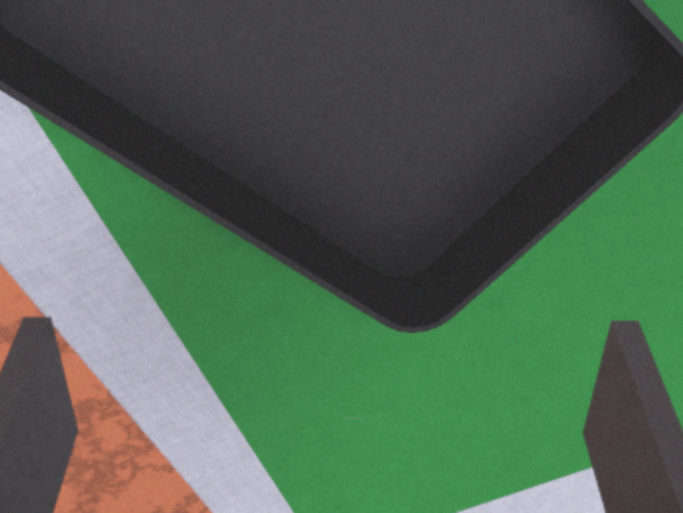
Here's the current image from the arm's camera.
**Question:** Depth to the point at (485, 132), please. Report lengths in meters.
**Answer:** 0.346

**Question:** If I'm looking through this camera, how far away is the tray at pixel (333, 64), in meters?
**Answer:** 0.321

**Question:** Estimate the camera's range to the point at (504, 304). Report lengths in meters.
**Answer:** 0.405

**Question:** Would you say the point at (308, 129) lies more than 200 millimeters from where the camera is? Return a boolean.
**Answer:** true

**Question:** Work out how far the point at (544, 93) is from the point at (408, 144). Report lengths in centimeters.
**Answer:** 5.5

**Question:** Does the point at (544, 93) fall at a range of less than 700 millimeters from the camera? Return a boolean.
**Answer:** true

